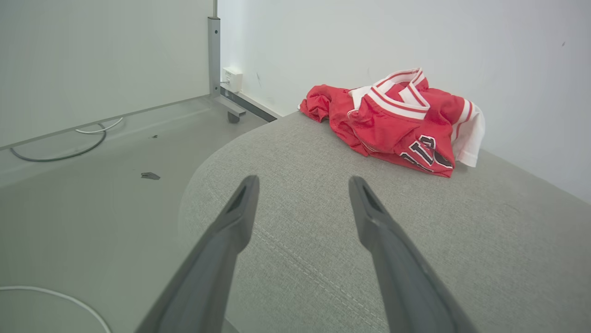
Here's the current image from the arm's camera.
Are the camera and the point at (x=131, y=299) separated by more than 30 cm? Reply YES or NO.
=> YES
